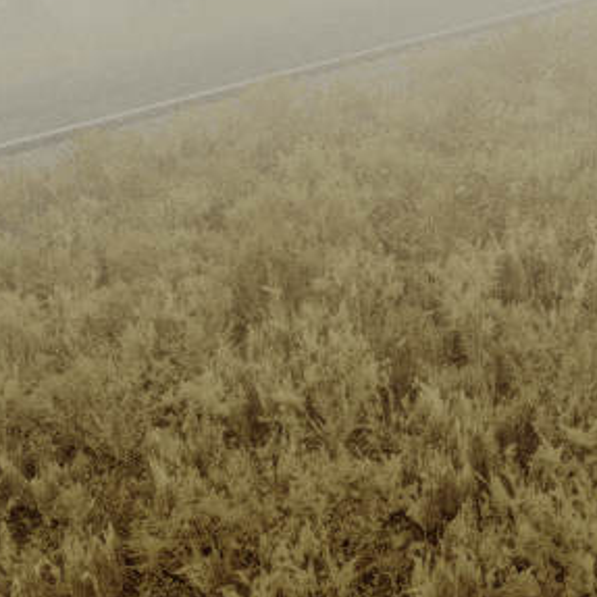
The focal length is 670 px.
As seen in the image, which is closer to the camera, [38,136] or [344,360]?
[344,360]

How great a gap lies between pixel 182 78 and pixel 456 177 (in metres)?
7.47

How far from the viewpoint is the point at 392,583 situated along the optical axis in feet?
8.24

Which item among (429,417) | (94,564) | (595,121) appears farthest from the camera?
(595,121)

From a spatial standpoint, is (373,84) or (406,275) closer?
(406,275)

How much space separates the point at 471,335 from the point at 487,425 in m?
0.96

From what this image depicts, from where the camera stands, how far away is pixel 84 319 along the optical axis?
14.3 feet

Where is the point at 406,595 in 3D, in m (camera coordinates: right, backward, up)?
(0.40, -2.72, -1.16)

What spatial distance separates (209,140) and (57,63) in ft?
40.7

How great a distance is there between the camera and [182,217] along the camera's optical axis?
19.0ft

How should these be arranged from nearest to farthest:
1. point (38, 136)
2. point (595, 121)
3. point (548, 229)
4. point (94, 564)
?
point (94, 564) < point (548, 229) < point (595, 121) < point (38, 136)

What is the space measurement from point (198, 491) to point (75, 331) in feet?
5.95

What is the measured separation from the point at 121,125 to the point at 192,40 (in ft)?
24.7

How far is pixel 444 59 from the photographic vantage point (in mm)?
10372

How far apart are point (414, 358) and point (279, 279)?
1060mm

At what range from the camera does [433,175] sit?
17.6 ft

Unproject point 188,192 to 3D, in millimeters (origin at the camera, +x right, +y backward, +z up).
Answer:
(-996, -5786, 945)

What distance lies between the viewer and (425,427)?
10.6 ft

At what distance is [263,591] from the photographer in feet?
7.05

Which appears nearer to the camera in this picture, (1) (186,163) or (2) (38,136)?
(1) (186,163)

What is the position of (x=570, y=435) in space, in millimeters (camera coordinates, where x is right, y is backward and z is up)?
(1020, -2743, -521)

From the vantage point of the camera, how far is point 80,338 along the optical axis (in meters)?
4.23

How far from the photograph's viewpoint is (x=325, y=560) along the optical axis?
237cm
